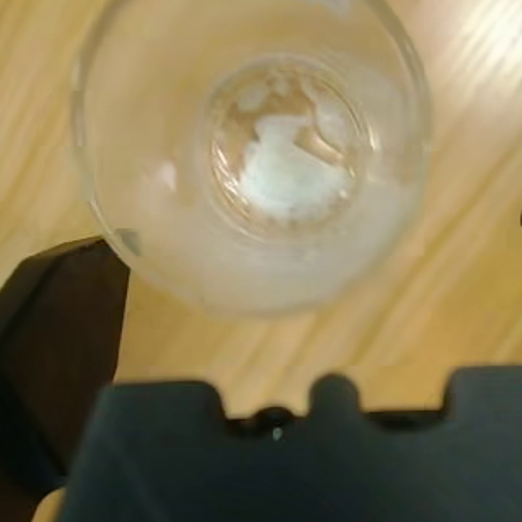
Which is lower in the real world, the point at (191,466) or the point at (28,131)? point at (28,131)
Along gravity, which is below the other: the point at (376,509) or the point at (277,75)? point at (277,75)
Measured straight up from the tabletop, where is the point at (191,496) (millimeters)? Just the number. 143
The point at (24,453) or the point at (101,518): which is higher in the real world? point at (101,518)
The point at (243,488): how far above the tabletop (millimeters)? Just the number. 143
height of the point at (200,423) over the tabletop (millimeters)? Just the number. 136
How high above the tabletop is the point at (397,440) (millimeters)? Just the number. 139
